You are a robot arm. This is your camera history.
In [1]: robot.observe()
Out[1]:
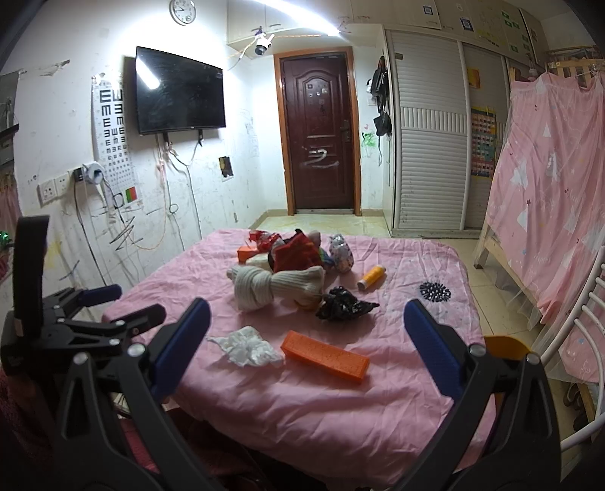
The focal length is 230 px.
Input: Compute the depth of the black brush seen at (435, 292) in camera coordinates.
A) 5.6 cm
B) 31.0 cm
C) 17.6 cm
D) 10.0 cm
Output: B
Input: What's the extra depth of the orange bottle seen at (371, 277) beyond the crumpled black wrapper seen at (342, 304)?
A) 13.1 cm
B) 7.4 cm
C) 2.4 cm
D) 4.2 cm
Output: B
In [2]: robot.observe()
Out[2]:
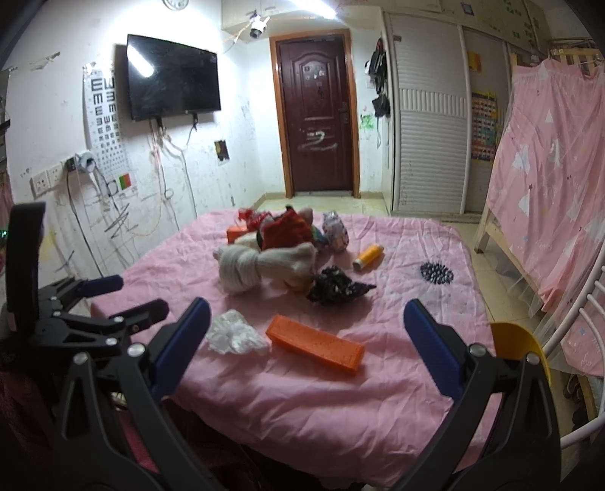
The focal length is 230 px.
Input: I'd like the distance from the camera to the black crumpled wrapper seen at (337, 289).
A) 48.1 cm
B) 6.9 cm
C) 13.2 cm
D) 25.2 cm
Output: D
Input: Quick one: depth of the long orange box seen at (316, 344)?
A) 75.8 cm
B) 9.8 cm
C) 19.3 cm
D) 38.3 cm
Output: C
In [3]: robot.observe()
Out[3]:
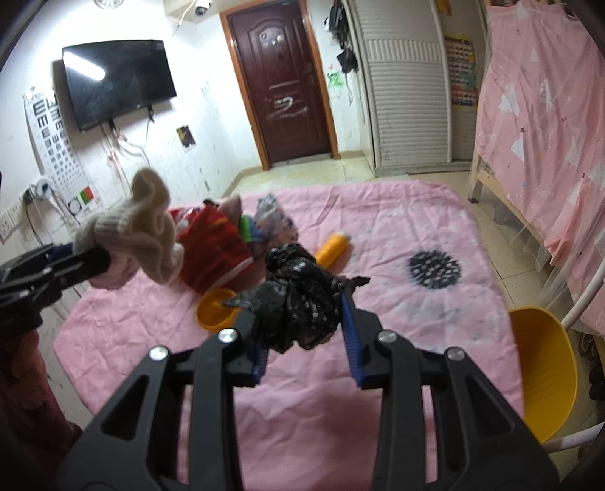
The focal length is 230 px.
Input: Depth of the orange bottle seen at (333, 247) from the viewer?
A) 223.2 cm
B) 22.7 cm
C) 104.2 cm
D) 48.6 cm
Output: B
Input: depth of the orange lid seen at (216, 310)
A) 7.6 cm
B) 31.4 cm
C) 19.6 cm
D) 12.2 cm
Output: C
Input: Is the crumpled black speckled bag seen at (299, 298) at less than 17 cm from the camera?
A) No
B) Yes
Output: B
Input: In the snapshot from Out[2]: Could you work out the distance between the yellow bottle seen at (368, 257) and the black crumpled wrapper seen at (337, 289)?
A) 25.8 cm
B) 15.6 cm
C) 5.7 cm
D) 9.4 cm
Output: D
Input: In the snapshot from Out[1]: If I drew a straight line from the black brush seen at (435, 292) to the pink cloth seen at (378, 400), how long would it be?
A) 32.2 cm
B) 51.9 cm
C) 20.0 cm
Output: C
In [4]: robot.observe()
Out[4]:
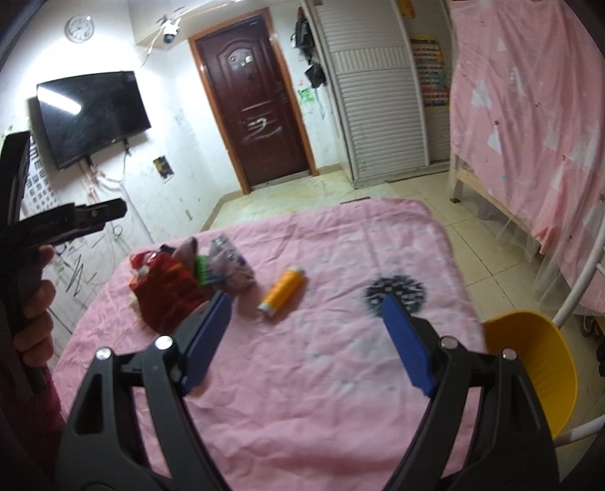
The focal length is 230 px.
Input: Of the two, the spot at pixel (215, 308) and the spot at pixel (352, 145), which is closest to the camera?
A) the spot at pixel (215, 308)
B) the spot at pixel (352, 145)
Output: A
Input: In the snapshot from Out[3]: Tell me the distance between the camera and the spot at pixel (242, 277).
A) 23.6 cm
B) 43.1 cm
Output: A
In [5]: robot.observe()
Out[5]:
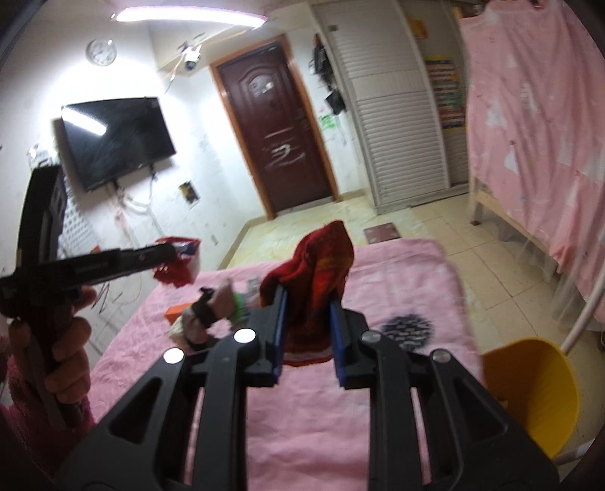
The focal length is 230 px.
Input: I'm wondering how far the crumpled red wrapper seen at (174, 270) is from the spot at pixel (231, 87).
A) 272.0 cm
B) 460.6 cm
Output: A
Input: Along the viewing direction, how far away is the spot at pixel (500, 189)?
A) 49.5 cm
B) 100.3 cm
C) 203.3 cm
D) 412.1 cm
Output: B
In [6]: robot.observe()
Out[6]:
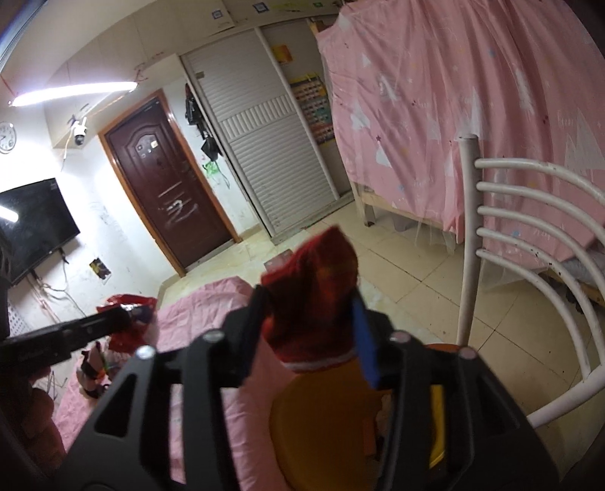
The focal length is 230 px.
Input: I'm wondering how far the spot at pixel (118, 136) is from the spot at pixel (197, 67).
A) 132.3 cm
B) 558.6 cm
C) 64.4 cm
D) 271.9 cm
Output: A
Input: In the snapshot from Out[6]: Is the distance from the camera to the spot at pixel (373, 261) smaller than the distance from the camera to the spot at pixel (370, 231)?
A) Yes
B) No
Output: A
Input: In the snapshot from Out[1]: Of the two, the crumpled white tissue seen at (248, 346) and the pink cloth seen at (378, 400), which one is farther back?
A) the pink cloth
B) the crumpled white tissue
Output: B
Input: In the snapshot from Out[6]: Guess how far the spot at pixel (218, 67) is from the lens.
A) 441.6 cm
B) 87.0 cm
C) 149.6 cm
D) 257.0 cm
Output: C
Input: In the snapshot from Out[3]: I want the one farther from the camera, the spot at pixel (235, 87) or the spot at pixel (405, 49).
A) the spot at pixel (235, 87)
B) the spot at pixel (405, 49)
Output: A
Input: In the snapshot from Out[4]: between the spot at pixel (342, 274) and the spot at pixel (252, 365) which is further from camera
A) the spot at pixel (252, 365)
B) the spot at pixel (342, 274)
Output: B
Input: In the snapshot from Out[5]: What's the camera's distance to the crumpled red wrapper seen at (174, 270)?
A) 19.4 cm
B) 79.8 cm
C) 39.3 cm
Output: A
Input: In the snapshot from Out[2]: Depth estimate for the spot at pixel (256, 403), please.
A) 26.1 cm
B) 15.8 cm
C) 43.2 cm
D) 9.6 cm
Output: B
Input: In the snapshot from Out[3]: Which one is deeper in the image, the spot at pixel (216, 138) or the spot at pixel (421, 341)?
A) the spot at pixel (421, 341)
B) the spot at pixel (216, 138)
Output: B
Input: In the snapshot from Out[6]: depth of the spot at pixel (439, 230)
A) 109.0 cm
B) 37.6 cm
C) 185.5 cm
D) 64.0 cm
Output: A
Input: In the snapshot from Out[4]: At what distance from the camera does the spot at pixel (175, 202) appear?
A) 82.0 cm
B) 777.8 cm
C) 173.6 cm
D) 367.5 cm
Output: C
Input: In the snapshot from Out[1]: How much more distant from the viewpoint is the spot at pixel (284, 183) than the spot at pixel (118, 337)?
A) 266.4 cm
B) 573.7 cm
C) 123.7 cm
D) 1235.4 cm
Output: A
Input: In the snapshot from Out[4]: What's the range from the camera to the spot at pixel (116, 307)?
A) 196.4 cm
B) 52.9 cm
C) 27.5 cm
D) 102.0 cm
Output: C
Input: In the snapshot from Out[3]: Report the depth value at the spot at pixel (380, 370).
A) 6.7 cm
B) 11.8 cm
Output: A
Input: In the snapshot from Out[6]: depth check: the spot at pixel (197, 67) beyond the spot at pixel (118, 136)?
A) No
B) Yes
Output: A
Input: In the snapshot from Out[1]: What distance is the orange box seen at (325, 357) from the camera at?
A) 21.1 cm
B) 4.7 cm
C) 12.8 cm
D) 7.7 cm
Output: A
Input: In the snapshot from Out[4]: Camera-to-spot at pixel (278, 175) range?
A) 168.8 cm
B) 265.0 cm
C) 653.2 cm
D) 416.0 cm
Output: B
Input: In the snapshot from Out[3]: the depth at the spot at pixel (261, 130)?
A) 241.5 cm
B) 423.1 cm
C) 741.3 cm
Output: A
